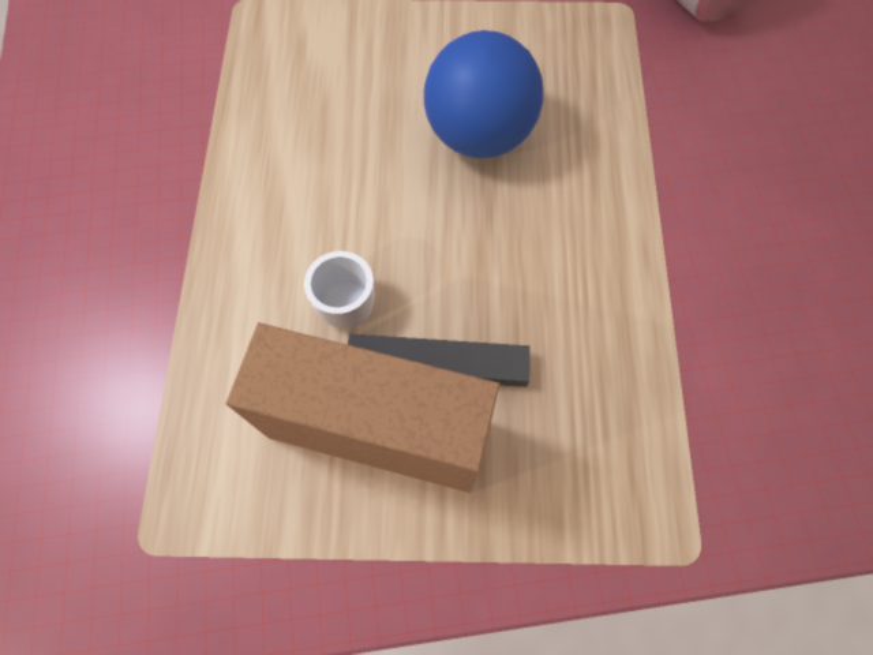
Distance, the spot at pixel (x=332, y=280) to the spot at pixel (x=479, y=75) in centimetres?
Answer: around 13.0 cm
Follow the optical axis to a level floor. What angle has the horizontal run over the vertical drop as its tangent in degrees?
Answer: around 21°
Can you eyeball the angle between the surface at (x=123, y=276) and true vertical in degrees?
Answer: around 90°
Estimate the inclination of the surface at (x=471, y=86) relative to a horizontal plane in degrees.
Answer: around 36°
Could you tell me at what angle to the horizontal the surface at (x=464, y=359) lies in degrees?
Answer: around 0°
